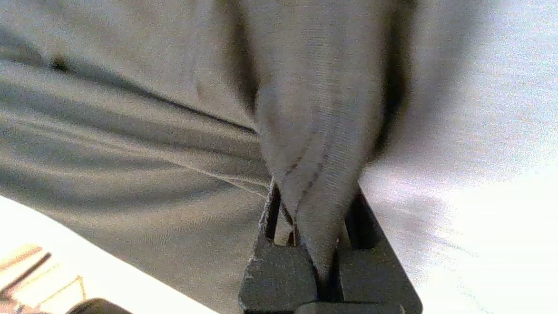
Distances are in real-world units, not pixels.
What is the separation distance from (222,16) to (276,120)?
41 millimetres

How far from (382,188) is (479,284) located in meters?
0.05

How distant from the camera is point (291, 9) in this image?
3.96 inches

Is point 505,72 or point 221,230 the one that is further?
point 221,230

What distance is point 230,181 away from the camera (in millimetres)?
133

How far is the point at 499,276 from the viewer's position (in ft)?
0.36

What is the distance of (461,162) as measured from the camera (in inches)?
3.97

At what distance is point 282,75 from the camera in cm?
10.3

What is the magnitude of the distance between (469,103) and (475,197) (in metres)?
0.03

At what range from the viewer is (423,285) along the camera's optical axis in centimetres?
12.5

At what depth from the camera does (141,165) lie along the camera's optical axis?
0.16 m

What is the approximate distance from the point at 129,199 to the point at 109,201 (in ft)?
0.06

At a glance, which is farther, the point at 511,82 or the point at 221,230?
the point at 221,230

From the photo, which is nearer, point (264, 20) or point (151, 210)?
point (264, 20)

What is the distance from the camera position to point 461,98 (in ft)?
0.31

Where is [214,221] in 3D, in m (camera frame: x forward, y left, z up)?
(0.153, 0.032, -0.032)

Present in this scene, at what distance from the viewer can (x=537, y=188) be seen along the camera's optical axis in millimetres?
92

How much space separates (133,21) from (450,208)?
14.5cm

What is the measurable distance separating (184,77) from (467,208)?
0.376 feet

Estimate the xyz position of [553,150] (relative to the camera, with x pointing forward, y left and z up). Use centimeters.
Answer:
(8.7, -7.9, 0.2)

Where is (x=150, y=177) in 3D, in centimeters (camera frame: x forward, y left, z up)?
(16.0, 6.7, -1.0)
